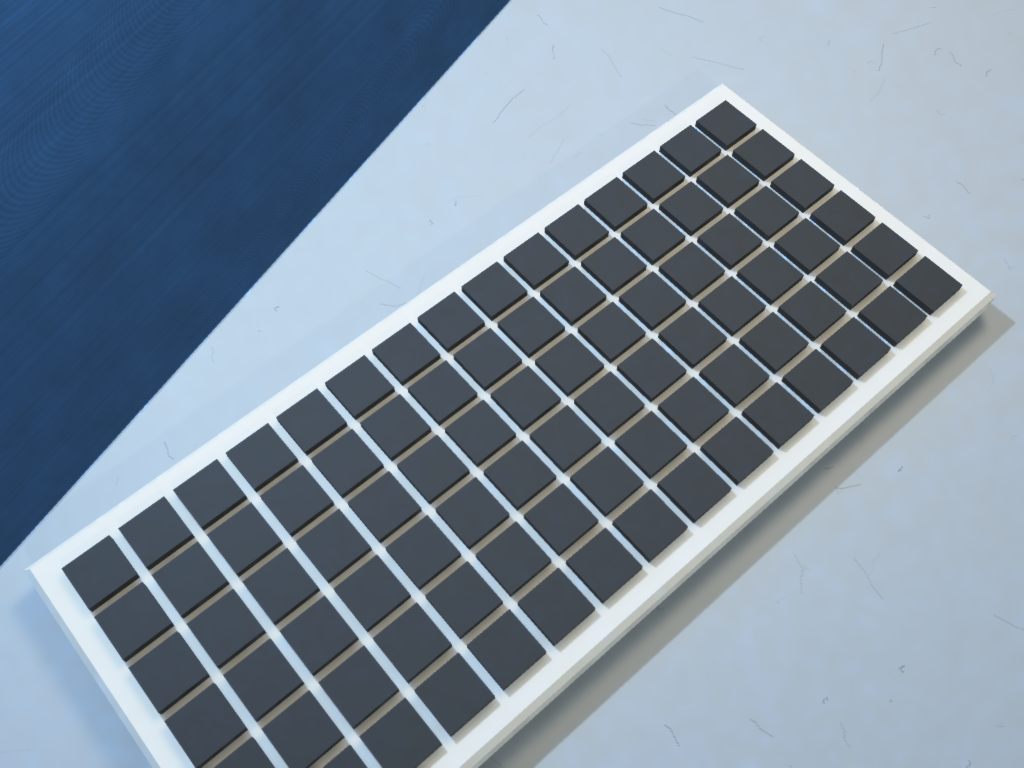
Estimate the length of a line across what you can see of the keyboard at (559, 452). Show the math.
Real size ≈ 29.9 cm
Endpoints: (139, 746), (896, 218)
Apparent size = sqrt((896 - 139)^2 + (746 - 218)^2) = 923 px
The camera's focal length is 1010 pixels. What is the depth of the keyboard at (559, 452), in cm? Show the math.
Distance from the camera = focal length * real size / apparent size = 1010 * 29.9 / 923 = 32.7 cm
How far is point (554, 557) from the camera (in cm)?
30.2
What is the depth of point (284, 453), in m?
0.314
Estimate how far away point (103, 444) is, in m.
0.800
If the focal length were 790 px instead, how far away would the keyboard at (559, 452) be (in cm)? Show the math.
Distance from the camera = focal length * real size / apparent size = 790 * 29.9 / 923 = 25.6 cm
